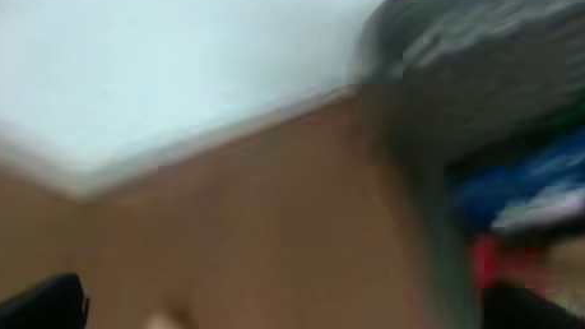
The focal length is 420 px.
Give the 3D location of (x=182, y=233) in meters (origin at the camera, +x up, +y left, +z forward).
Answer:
(-0.110, 0.175, 0.659)

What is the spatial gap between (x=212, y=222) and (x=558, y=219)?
45.5 centimetres

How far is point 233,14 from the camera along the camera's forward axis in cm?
50.3

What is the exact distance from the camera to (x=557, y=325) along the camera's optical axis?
0.235 feet

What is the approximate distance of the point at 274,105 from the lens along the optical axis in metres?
0.67

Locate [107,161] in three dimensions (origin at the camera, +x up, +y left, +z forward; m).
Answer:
(0.006, 0.343, 0.758)

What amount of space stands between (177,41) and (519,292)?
52.1 centimetres

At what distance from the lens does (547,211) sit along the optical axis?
1.244ft

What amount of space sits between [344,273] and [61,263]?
0.52 m

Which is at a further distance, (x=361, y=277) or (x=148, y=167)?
(x=148, y=167)

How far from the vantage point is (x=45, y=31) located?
0.49 meters

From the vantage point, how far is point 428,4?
1.265 feet

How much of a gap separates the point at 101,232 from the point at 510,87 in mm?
674

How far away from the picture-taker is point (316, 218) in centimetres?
58.2

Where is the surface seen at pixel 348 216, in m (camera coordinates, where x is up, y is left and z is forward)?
(-0.069, -0.075, 0.565)

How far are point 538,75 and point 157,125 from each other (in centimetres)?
54.5

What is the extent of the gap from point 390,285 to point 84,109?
0.51 metres

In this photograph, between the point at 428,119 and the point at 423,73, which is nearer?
the point at 423,73

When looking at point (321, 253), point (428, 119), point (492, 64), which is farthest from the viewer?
point (321, 253)

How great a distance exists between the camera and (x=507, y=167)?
0.40 meters

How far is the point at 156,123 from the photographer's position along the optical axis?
677 mm

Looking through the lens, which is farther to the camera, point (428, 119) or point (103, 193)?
point (103, 193)

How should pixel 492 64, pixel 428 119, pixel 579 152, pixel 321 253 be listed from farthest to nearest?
pixel 321 253 > pixel 428 119 > pixel 492 64 > pixel 579 152
